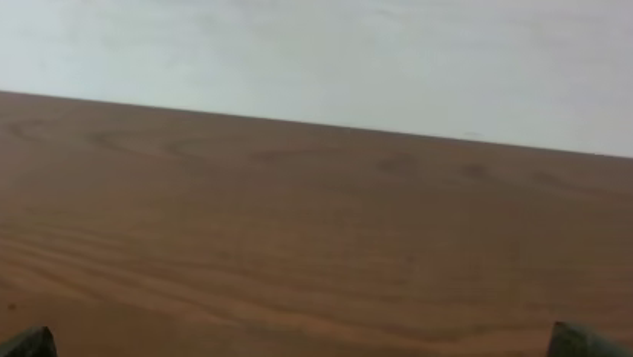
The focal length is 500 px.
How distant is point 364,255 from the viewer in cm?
40.1

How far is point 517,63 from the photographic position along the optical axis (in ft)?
1.80

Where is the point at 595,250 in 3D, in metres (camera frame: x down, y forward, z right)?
(0.061, 0.425, 0.235)

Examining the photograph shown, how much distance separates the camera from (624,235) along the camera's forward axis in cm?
44.9

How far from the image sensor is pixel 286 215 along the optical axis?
1.463ft

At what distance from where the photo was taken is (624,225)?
46.2cm

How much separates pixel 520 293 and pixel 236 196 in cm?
25.5

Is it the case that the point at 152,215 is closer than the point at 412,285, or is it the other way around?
the point at 412,285

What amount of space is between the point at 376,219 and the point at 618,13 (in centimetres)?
32.9

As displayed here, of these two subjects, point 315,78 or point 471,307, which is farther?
point 315,78

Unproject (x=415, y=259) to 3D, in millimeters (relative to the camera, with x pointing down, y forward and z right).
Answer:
(65, 401, 79)

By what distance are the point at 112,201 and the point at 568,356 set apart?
1.397ft

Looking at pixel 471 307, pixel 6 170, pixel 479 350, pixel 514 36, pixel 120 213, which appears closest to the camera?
pixel 479 350

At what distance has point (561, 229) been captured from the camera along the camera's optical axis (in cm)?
45.3

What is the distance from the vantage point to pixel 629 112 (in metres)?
0.55

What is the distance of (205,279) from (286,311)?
0.222 ft

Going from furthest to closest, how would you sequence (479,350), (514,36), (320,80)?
(320,80) → (514,36) → (479,350)

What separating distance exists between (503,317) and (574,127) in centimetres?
31.2

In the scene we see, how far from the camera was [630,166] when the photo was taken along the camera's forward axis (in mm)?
571

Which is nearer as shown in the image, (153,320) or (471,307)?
(153,320)

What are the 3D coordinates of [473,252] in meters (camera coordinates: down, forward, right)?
(0.061, 0.415, 0.129)

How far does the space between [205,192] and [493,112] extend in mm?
338

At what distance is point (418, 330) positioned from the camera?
335 millimetres
